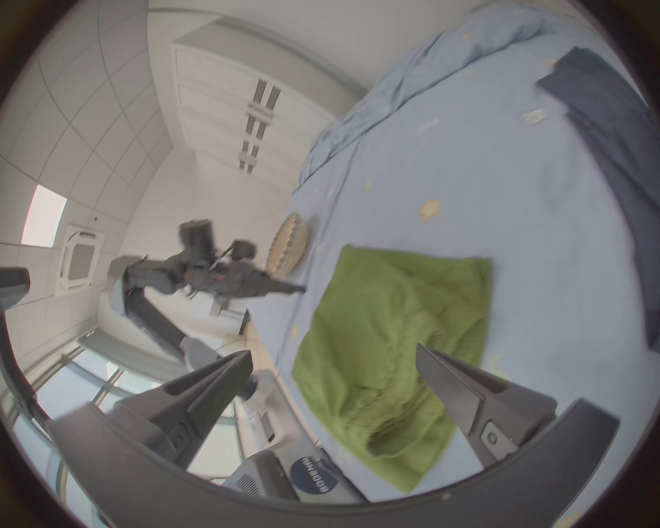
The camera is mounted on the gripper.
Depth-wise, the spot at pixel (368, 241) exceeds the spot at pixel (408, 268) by 0.115 meters.
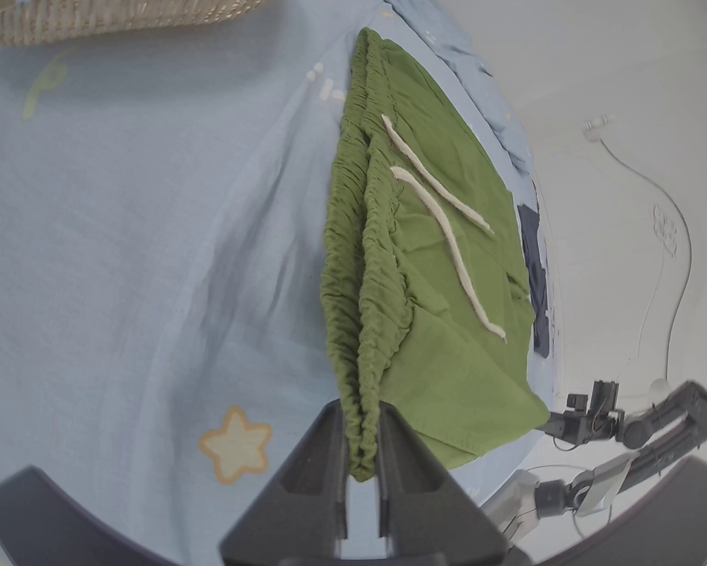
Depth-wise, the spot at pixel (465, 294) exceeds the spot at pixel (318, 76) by 0.054 meters.
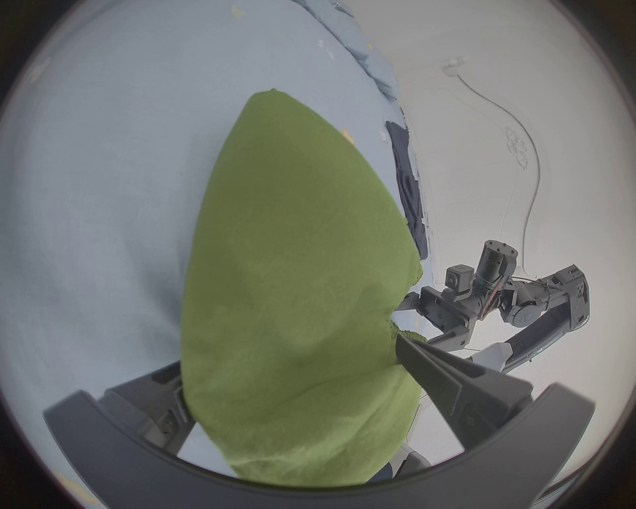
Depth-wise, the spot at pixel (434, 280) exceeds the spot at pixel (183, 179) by 0.670 meters.
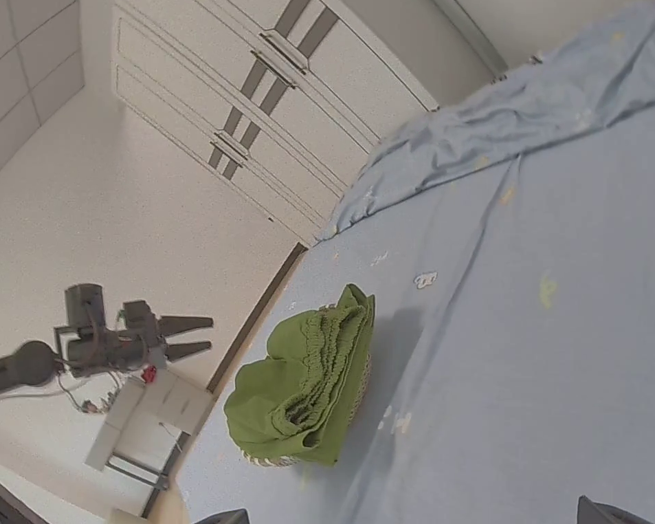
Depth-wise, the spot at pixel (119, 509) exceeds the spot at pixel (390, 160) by 1.561 meters.
